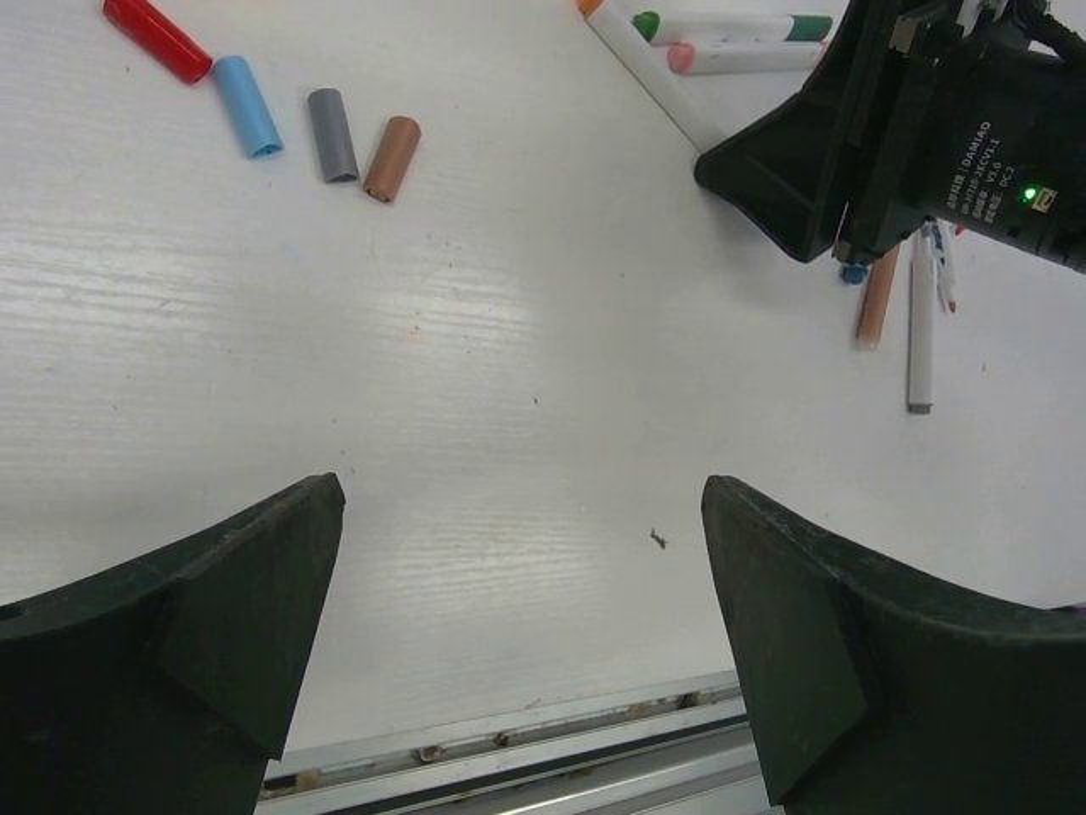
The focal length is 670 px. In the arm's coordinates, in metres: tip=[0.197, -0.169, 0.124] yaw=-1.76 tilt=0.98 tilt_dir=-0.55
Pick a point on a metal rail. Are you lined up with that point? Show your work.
Metal rail: pixel (511, 739)
Going straight down, the gripper lands at: (391, 461)
Offset right in the picture: about 0.057 m
Offset up in the picture: about -0.129 m
Picture right, in the arm's axes = (cos(yaw), sin(yaw)) = (cos(-1.76), sin(-1.76)) = (-0.188, -0.982)
Picture up, in the arm's axes = (-sin(yaw), cos(yaw)) = (0.982, -0.188)
Move = offset right * picture right + offset up * picture up = 0.057 * (-0.188, -0.982) + (-0.129) * (0.982, -0.188) = (-0.137, -0.032) m
Goal = tip + move = (0.197, -0.169) + (-0.137, -0.032) = (0.060, -0.201) m
Distance to move = sqrt((-0.137)^2 + (-0.032)^2) = 0.141 m
Lined up (within 0.02 m)? 0.141 >= 0.02, so no
